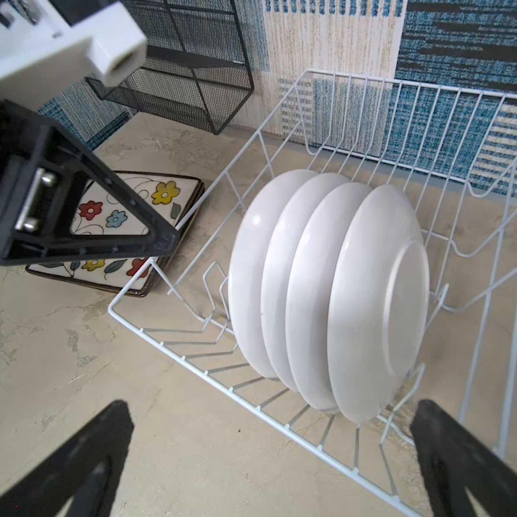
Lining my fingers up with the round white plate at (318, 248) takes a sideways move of 3.2 cm to the right.
